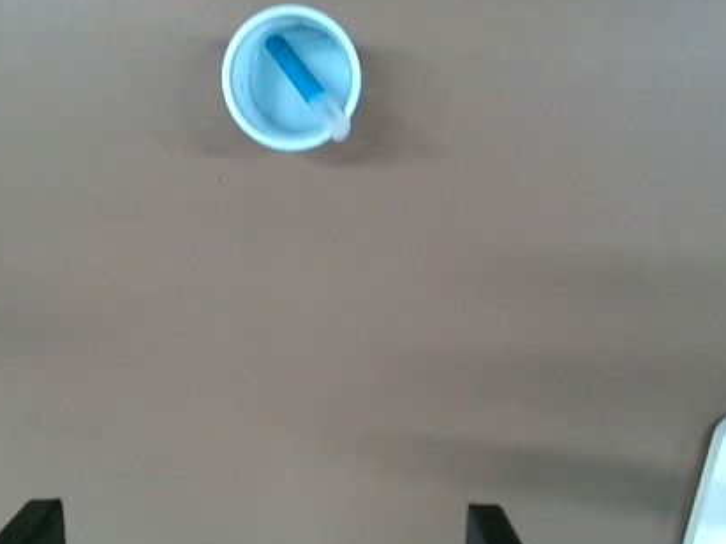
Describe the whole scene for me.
A plain brownish-grey surface is seen from above, with a light blue round container near the top holding a blue, pen-like object with a pale end. Two dark gripper tips show at the bottom edge, and part of a pale object with a rounded corner is cut off at the lower right. The rest of the surface is mostly empty, with some soft shadows.

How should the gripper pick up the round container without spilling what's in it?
Grip it by the rim and keep it upright.

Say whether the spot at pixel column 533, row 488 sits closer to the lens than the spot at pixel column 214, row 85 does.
no

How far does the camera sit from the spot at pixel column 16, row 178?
54.2 centimeters

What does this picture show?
It shows a top-down view of a mostly bare brownish-grey surface with a light blue cup holding a blue marker-like object, a pale item at the right edge and dark gripper tips at the bottom.

